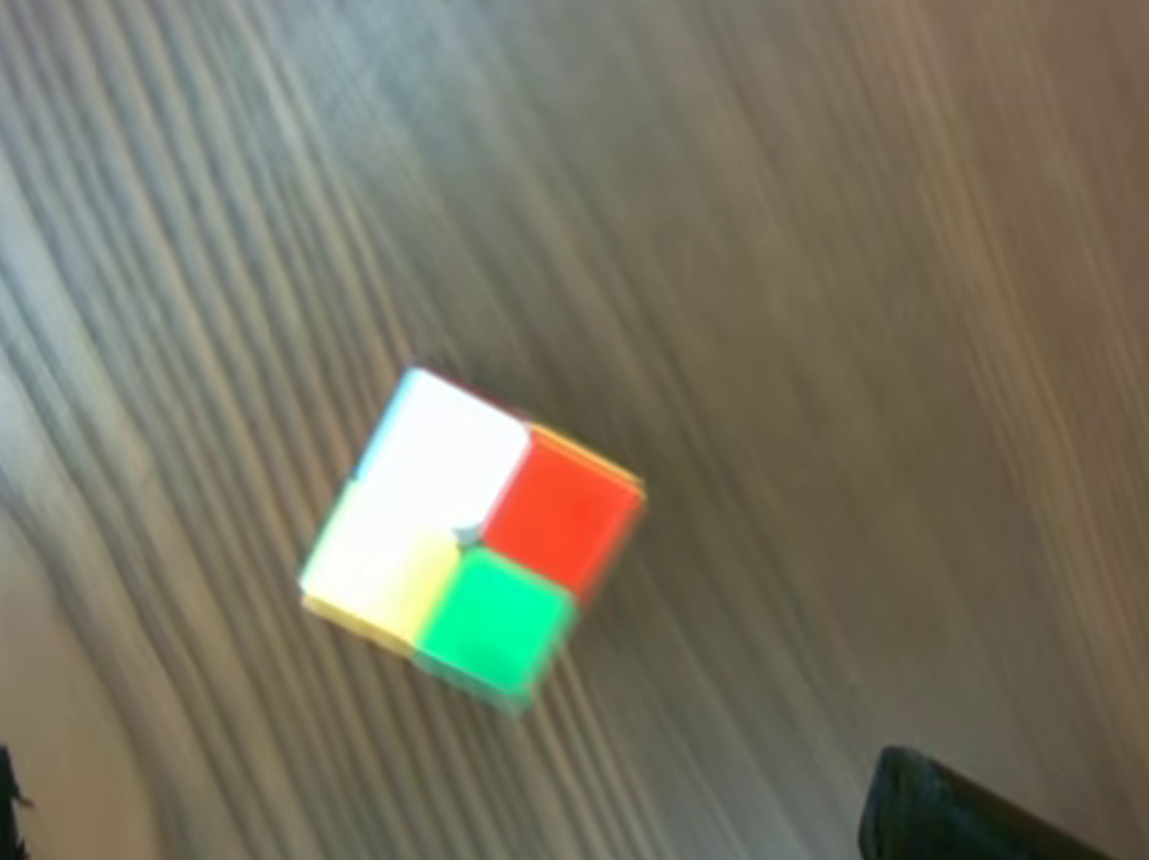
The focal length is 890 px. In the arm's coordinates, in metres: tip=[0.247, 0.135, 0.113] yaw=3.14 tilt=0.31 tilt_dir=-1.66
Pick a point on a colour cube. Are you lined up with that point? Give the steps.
Colour cube: at (477, 529)
Going straight down, the gripper lands at: (428, 595)
Error right in the picture ≈ 0.009 m
Error up in the picture ≈ 0.013 m
Picture right, in the arm's axes = (cos(yaw), sin(yaw)) = (cos(3.14), sin(3.14)) = (-1.000, 0.002)
Picture up, in the arm's axes = (-sin(yaw), cos(yaw)) = (-0.002, -1.000)
Move = error right × picture right + error up × picture up = 0.009 × (-1.000, 0.002) + 0.013 × (-0.002, -1.000) = (-0.009, -0.013) m
New position = tip + move = (0.247, 0.135) + (-0.009, -0.013) = (0.238, 0.122) m
Distance to move = √((-0.009)² + (-0.013)²) = 0.016 m
Lined up (within 0.02 m)? 0.016 < 0.02, so yes
